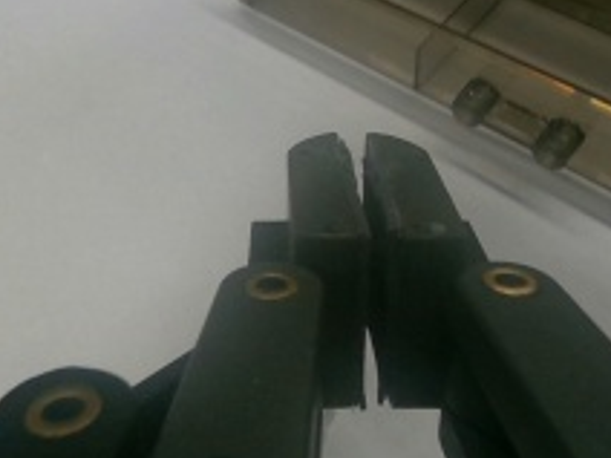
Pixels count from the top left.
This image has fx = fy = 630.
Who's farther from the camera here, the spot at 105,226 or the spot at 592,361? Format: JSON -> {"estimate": "spot at 105,226"}
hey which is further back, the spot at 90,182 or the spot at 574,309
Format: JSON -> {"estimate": "spot at 90,182"}
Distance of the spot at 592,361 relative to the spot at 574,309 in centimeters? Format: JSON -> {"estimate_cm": 0.9}
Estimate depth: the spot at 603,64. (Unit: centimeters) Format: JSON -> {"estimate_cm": 19.7}
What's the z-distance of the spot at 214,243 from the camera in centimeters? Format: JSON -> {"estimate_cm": 18.0}
